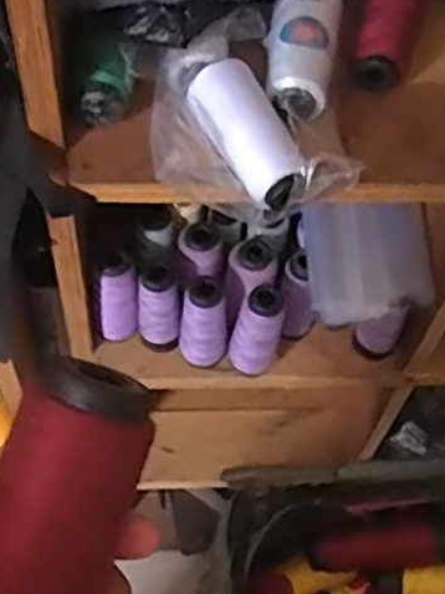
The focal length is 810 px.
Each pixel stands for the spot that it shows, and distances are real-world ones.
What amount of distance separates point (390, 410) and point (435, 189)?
0.363 m

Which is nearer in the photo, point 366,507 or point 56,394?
point 56,394

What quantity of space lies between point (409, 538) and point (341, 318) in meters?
0.199

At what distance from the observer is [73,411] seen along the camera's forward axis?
0.207 metres

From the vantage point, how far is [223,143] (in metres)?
0.562

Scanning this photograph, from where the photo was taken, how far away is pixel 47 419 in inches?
8.12

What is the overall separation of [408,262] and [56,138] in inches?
13.59

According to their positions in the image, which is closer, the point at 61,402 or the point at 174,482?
the point at 61,402

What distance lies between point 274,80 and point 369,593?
1.477ft

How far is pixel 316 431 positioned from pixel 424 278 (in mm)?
431

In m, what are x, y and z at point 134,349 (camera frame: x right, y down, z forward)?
(-0.091, 0.055, 0.838)

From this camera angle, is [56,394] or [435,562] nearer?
[56,394]

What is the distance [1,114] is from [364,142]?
26.7 cm

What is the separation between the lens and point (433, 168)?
0.599 m

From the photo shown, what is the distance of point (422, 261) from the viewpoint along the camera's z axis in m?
0.751

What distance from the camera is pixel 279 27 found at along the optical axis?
0.596m

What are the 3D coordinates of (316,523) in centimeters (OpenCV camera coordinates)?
(7.5, 18.1, 64.3)

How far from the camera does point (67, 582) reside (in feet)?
0.711

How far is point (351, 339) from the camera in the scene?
0.860 m

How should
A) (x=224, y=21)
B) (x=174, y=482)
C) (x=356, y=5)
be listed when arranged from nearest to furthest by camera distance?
(x=224, y=21) → (x=356, y=5) → (x=174, y=482)

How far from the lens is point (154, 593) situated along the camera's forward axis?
49.42 inches

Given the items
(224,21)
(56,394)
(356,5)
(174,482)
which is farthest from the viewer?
(174,482)

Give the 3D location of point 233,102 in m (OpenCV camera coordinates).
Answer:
(0.007, -0.133, 0.564)
